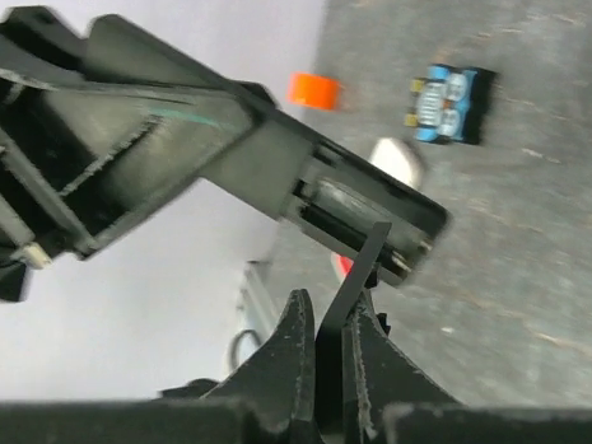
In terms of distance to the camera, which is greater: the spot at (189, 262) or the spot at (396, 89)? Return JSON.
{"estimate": "spot at (189, 262)"}
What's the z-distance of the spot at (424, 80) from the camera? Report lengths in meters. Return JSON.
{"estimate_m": 0.390}
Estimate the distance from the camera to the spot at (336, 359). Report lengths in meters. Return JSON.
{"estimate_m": 0.100}
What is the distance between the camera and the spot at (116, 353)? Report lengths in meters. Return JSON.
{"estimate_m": 0.803}
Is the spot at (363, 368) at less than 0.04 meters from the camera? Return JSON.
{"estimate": false}
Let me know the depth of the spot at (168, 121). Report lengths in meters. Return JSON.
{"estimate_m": 0.202}
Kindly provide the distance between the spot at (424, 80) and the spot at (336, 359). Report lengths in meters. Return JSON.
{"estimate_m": 0.328}
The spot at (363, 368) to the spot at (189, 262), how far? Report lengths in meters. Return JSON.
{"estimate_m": 0.721}
